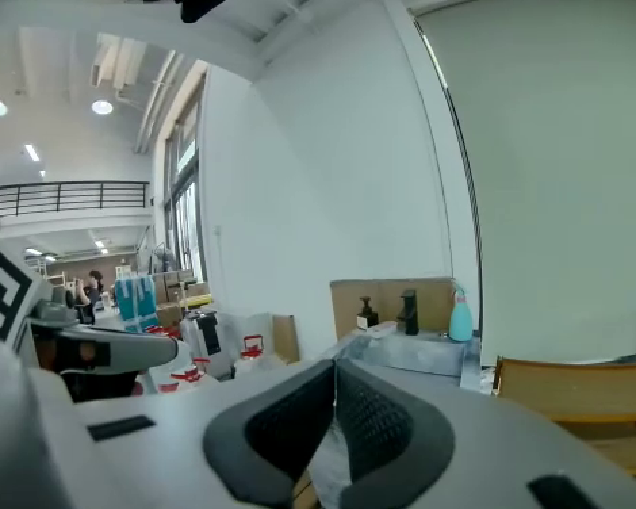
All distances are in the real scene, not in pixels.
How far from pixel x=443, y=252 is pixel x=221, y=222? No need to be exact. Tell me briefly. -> The distance separating pixel x=221, y=222 and pixel x=443, y=252 is roughly 1899 millimetres.
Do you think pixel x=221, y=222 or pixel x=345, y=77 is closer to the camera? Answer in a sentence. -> The nearer to the camera, of pixel x=221, y=222 and pixel x=345, y=77, is pixel x=345, y=77.
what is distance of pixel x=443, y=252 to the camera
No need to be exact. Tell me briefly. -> Measured from the camera, pixel x=443, y=252 is 713 millimetres away.
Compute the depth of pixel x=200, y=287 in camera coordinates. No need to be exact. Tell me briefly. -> Looking through the camera, pixel x=200, y=287 is about 2389 millimetres away.
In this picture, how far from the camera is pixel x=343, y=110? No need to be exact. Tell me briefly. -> Pixel x=343, y=110 sits 962 millimetres from the camera.
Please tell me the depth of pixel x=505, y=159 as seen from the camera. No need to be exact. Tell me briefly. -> Pixel x=505, y=159 appears at a camera distance of 616 millimetres.
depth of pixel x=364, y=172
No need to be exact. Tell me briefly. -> The depth of pixel x=364, y=172 is 914 millimetres.
